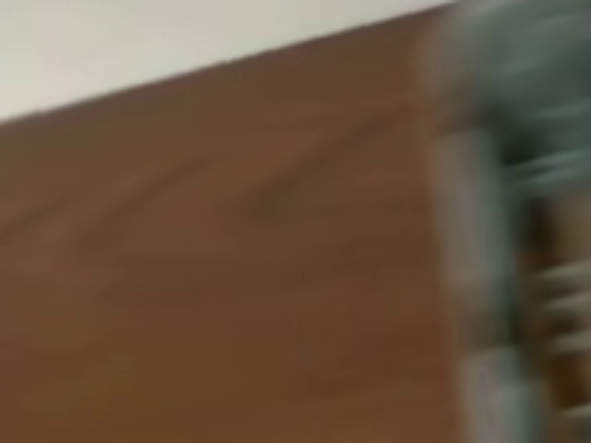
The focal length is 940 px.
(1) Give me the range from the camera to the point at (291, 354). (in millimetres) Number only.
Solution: 483
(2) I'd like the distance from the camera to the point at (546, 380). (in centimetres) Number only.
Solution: 40.3
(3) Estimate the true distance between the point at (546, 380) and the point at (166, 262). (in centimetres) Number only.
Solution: 23.1
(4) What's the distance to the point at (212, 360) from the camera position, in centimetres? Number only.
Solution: 49.9
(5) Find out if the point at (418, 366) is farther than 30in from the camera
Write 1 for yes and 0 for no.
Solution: 0
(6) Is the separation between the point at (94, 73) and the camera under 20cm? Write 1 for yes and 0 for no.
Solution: 0
